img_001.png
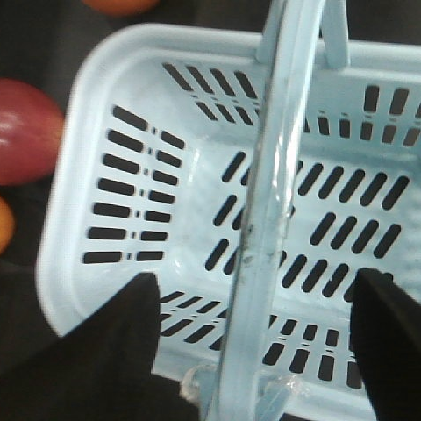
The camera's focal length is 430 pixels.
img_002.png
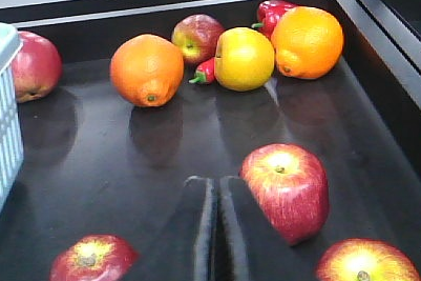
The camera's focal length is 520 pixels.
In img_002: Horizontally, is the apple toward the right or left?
right

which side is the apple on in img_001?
left

